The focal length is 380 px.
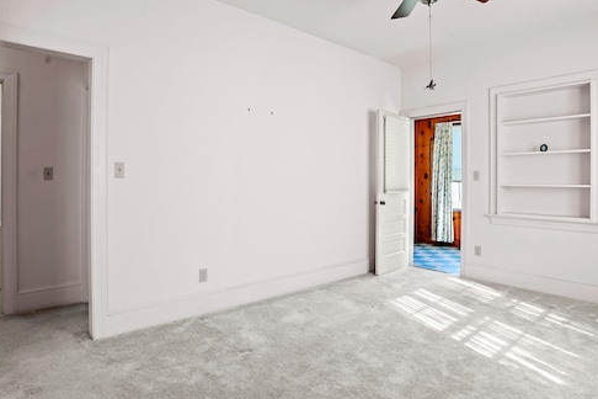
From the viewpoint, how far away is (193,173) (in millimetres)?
3205

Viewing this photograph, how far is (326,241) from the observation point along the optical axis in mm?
4300

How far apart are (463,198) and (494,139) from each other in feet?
2.53

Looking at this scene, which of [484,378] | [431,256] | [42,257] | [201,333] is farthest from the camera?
[431,256]

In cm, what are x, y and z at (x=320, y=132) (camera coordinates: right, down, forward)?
(24, -76, 418)

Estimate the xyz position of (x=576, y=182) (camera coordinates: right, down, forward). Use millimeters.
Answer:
(2813, -171, 3748)

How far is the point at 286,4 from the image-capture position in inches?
130

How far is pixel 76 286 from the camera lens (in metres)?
3.59

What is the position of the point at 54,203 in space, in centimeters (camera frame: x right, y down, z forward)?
(-222, 3, 348)

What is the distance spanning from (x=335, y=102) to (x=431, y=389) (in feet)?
10.2

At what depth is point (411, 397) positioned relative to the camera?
6.71ft

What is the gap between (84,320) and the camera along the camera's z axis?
3.13 metres

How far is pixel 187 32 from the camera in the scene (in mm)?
3108

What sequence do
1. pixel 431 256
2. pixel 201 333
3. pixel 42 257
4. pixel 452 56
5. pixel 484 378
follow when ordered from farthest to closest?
pixel 431 256 → pixel 452 56 → pixel 42 257 → pixel 201 333 → pixel 484 378

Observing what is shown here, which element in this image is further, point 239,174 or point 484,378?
point 239,174

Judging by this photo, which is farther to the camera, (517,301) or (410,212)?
(410,212)

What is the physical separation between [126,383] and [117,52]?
7.36ft

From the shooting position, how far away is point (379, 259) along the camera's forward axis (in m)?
4.55

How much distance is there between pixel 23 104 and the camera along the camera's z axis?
327cm

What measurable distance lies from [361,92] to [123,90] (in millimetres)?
2808

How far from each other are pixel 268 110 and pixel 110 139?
149 cm

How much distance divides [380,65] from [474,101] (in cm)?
126

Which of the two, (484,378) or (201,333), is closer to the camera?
(484,378)
